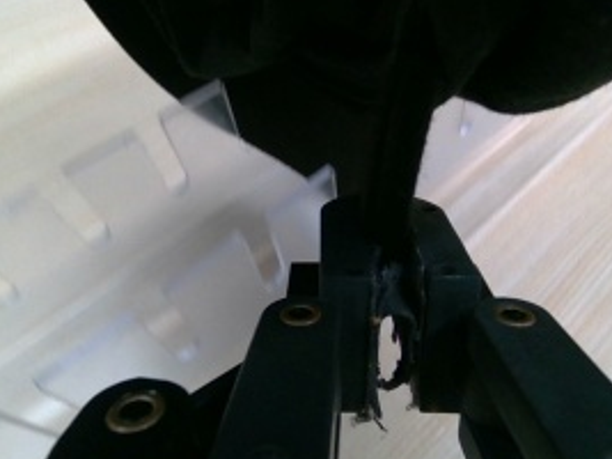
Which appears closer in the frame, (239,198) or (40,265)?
(40,265)

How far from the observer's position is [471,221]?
9.39 inches

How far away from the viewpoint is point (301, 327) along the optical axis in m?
0.071

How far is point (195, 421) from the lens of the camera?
0.062m

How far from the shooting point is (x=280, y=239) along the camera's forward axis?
17.4 centimetres

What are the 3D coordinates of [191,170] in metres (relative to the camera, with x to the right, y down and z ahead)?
(-0.049, -0.025, 0.218)

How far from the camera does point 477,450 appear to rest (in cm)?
7.2

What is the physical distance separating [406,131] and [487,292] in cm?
3.0

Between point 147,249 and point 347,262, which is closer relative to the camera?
point 347,262

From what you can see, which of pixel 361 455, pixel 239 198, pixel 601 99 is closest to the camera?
pixel 361 455

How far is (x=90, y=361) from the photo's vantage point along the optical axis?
0.144 meters

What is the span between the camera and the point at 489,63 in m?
0.069

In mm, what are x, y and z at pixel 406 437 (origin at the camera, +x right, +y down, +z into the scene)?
(38, 77, 185)

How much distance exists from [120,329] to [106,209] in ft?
0.235

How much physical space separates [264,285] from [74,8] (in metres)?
0.305

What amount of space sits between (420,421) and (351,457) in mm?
29

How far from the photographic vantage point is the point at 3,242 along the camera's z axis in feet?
0.588
